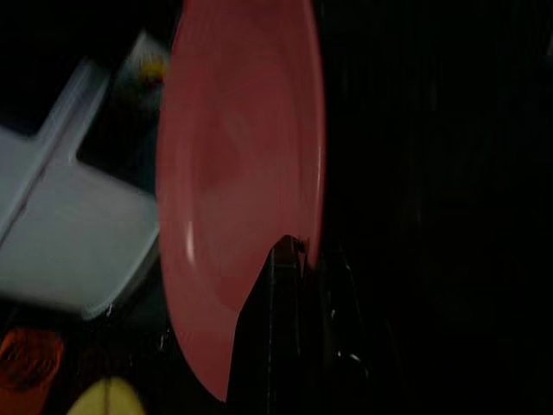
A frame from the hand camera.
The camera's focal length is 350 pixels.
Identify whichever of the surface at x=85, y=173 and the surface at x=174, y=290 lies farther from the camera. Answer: In terms of distance to the camera, between the surface at x=85, y=173 and the surface at x=174, y=290 the larger belongs to the surface at x=85, y=173.
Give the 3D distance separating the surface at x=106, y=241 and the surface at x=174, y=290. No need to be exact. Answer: distance from the surface at x=106, y=241 to the surface at x=174, y=290 is roughly 116 mm
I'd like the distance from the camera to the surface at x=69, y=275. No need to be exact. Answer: The surface at x=69, y=275 sits 307 mm from the camera.
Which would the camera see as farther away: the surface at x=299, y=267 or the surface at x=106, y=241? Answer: Looking at the surface at x=299, y=267 and the surface at x=106, y=241, the one further back is the surface at x=106, y=241.
